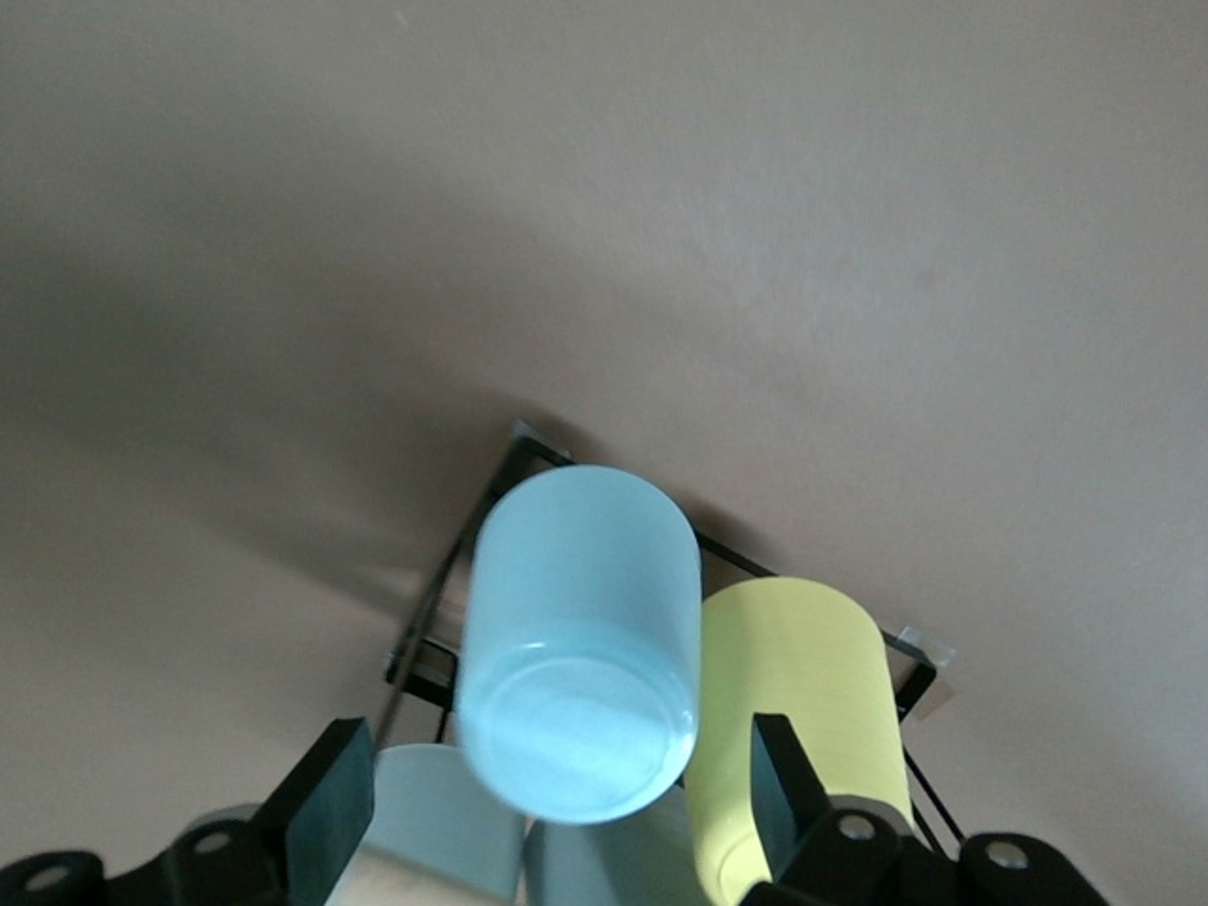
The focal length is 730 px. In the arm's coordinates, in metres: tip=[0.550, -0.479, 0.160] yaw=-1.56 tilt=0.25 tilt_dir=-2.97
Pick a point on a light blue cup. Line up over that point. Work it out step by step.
Light blue cup: at (580, 652)
Spot straight below the gripper: (564, 714)
Gap right in the image: about 0.004 m
Gap up in the image: about 0.016 m
Image right, in the arm's axes = (cos(yaw), sin(yaw)) = (cos(-1.56), sin(-1.56)) = (0.011, -1.000)
Image up, in the arm's axes = (-sin(yaw), cos(yaw)) = (1.000, 0.011)
Move = gap right * image right + gap up * image up = 0.004 * (0.011, -1.000) + 0.016 * (1.000, 0.011) = (0.016, -0.004) m
New position = tip + move = (0.550, -0.479) + (0.016, -0.004) = (0.566, -0.483) m
Distance to move = sqrt(0.016^2 + (-0.004)^2) = 0.016 m
Already lined up (within 0.02 m)? 0.016 < 0.02, so yes
